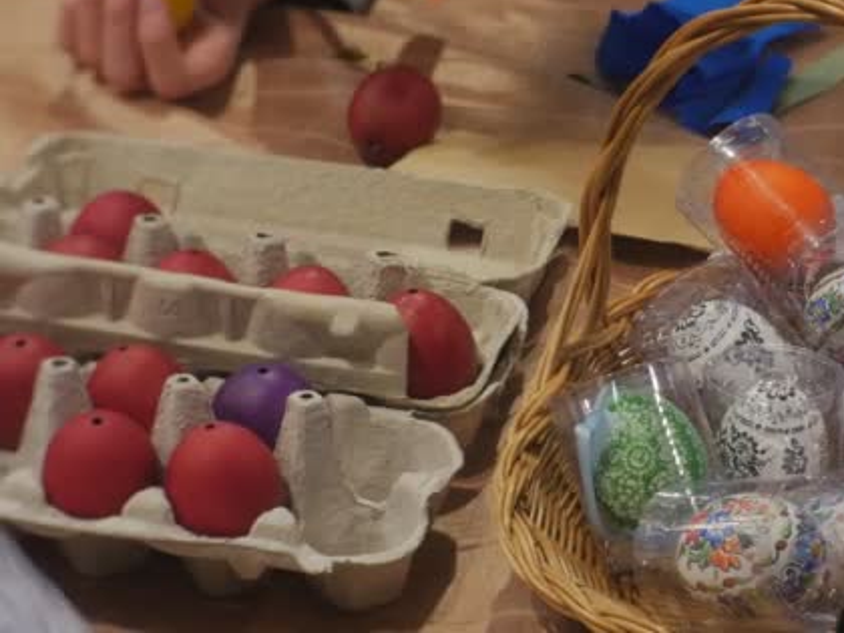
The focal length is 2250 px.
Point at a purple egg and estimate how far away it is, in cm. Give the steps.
Pixel: (258, 398)
Endpoints: (218, 418), (300, 374)
Apparent size = √((300 − 218)² + (418 − 374)²) = 93 px
Physical size ≈ 3.8 cm
Depth = focal length × physical size ÷ apparent size = 2250 × 3.8 ÷ 93 = 91.9 cm
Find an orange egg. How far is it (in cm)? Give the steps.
Pixel: (770, 209)
Endpoints: (714, 201), (834, 220)
Apparent size = √((834 − 714)² + (220 − 201)²) = 121 px
Physical size ≈ 5.4 cm
Depth = focal length × physical size ÷ apparent size = 2250 × 5.4 ÷ 121 = 100.4 cm
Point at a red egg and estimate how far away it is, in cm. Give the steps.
Pixel: (222, 481)
Endpoints: (165, 487), (278, 475)
Apparent size = √((278 − 165)² + (487 − 475)²) = 114 px
Physical size ≈ 4.4 cm
Depth = focal length × physical size ÷ apparent size = 2250 × 4.4 ÷ 114 = 86.8 cm
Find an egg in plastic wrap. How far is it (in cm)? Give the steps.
Pixel: (642, 455)
Endpoints: (601, 509), (676, 406)
Apparent size = √((676 − 601)² + (509 − 406)²) = 127 px
Physical size ≈ 5.1 cm
Depth = focal length × physical size ÷ apparent size = 2250 × 5.1 ÷ 127 = 90.4 cm
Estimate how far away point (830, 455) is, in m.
0.922
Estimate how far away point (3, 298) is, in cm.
98.9
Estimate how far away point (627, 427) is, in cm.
90.8
